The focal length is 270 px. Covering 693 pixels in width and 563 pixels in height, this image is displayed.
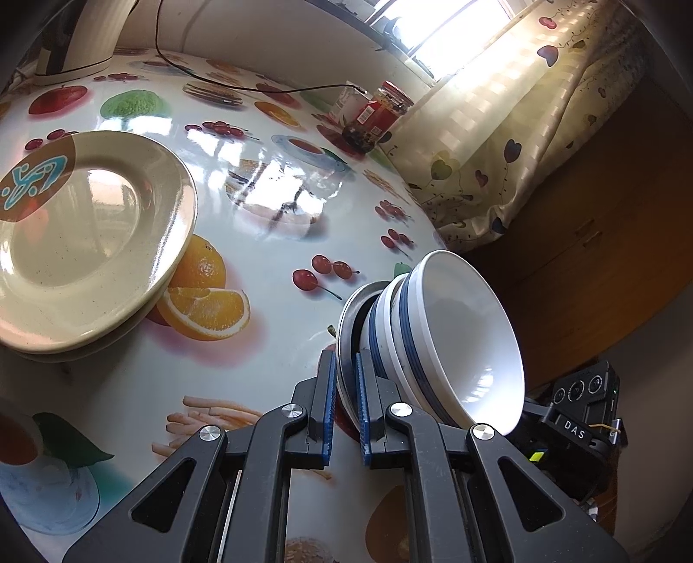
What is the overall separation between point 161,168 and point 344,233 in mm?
177

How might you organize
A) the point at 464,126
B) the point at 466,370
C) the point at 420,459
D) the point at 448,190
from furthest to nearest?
the point at 448,190 → the point at 464,126 → the point at 466,370 → the point at 420,459

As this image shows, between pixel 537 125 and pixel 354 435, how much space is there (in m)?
0.704

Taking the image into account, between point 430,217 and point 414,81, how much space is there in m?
0.379

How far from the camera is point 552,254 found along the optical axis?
30.01 inches

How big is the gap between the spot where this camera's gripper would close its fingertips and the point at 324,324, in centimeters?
5.4

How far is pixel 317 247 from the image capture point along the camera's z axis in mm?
219

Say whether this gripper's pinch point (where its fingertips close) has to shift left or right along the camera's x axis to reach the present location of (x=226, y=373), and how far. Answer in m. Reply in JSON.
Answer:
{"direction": "left", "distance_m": 0.061}

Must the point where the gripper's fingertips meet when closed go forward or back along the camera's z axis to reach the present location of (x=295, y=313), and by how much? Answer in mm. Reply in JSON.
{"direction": "forward", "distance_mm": 41}

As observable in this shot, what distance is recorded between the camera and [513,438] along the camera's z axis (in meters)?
0.183

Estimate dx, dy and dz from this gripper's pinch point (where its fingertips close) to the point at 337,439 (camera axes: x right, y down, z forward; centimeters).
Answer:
(-0.4, 5.3, 1.0)

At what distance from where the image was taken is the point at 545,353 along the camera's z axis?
774 millimetres

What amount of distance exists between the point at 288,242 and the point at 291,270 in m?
0.028

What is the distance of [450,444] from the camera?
0.210ft

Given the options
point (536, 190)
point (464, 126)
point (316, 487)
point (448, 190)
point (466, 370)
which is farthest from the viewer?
point (536, 190)

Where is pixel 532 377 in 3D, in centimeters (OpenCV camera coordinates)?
(72.9, 33.4, 80.4)

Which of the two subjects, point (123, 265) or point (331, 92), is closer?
point (123, 265)

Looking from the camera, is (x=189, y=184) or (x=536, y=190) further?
(x=536, y=190)

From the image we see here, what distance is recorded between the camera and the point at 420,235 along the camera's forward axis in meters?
0.372

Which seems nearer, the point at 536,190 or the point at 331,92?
the point at 331,92

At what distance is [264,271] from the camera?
17.3 cm

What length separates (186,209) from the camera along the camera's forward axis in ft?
0.376

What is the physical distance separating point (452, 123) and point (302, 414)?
64.4 centimetres

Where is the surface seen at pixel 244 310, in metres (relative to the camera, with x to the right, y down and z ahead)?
(-0.059, 0.012, 0.150)

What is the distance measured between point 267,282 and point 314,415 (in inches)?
4.40

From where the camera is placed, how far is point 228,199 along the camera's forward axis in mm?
184

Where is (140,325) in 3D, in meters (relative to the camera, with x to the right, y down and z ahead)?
(-0.103, 0.017, 0.105)
